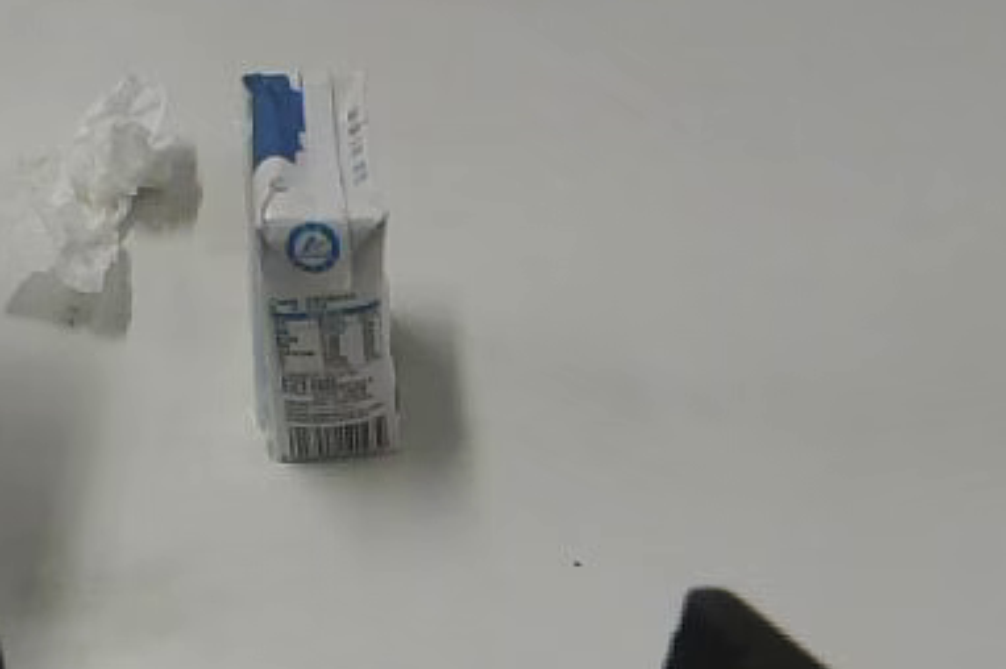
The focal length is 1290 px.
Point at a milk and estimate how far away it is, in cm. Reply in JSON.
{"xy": [325, 288], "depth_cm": 32.0}
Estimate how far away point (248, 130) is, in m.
0.332
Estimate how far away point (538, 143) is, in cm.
48.3
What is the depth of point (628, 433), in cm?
39.0
